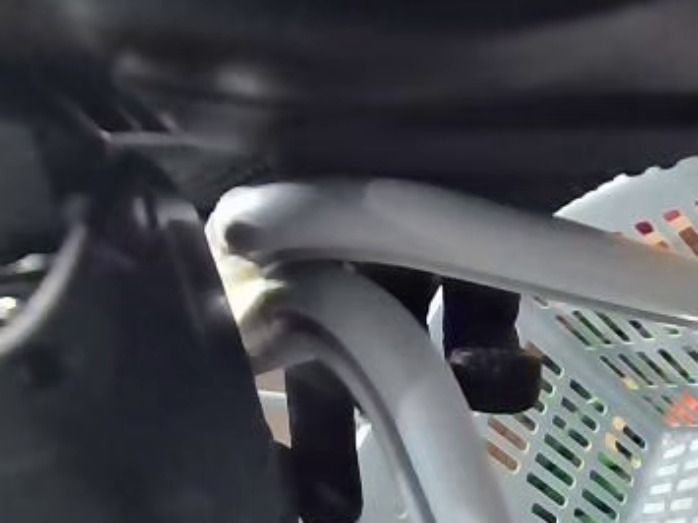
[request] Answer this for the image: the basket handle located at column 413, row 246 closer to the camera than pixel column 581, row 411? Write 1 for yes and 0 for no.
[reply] 1
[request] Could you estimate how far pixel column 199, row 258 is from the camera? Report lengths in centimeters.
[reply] 6.2 centimeters.
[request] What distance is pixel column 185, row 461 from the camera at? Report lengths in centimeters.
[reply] 6.3 centimeters.
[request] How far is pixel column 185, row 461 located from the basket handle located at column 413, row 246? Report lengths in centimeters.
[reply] 3.4 centimeters.
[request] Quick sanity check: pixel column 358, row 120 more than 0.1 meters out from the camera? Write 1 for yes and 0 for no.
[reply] 0
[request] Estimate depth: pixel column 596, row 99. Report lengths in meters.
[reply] 0.058 meters.
